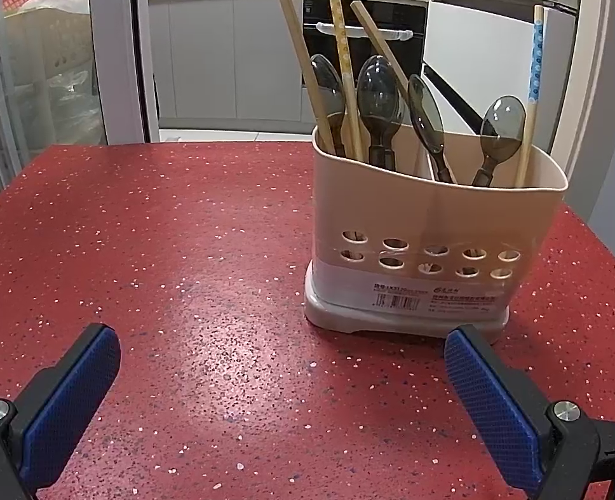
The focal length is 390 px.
Of pixel column 288, row 183 and the red speckled table at column 163, row 262, the one in front from the camera's view is the red speckled table at column 163, row 262.
Looking through the camera, the beige two-compartment utensil holder at column 431, row 237 is about 0.213m away.
From where the picture was taken, pixel column 270, row 407 is about 0.225m away.
Pixel column 540, row 185 is at a depth of 0.228m.
The photo places pixel column 593, row 324 at a depth of 0.276m.
